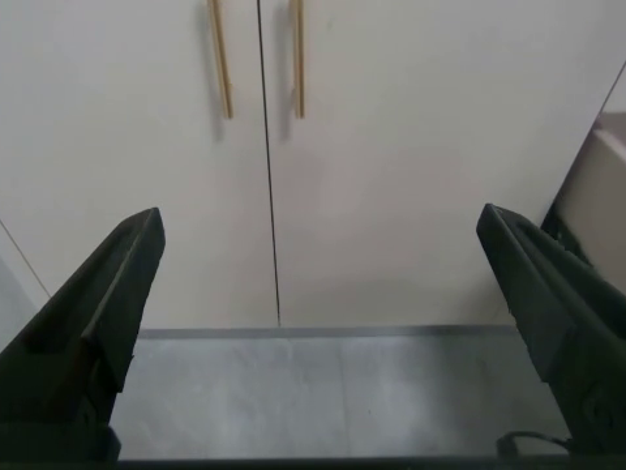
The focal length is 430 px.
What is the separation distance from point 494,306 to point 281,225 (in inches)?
17.04

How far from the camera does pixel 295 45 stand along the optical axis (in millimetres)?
417

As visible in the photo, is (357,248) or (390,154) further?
(357,248)

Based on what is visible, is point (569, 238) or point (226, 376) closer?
point (569, 238)

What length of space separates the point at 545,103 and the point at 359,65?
0.231 metres

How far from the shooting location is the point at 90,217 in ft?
1.867

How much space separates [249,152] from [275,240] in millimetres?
158

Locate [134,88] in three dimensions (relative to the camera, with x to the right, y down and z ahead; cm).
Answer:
(-19.6, -16.1, 45.4)

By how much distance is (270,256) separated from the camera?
65.7 cm

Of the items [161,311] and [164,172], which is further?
[161,311]

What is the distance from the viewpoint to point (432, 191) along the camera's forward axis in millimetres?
588

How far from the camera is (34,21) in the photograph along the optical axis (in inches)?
15.71

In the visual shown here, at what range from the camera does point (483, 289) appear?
74.3 cm

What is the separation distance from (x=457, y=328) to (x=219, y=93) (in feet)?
2.259

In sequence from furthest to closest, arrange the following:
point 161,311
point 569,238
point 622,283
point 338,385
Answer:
point 338,385
point 161,311
point 569,238
point 622,283

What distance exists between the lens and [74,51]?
1.385 feet

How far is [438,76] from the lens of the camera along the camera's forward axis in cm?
47.6

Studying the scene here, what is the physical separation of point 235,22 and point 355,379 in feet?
2.172

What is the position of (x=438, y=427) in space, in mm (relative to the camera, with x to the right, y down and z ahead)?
(226, 348, 768)

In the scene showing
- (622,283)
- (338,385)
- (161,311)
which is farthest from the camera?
(338,385)

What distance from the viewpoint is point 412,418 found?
2.552 feet

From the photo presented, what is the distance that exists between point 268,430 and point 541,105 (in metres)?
0.663

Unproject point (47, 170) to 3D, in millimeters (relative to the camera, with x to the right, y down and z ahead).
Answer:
(-334, -81, 513)
